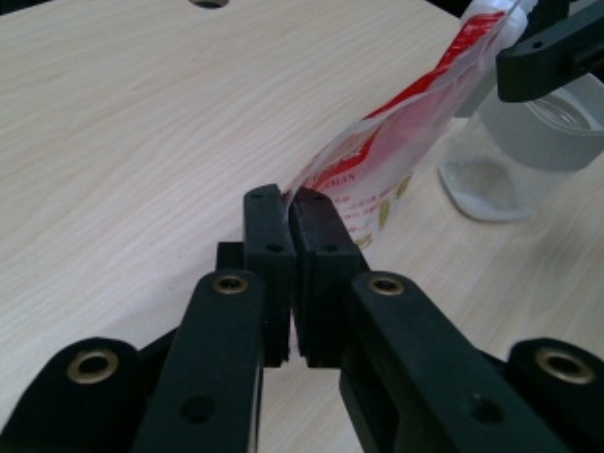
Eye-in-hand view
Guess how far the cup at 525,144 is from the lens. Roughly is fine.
28 cm
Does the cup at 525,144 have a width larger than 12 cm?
no
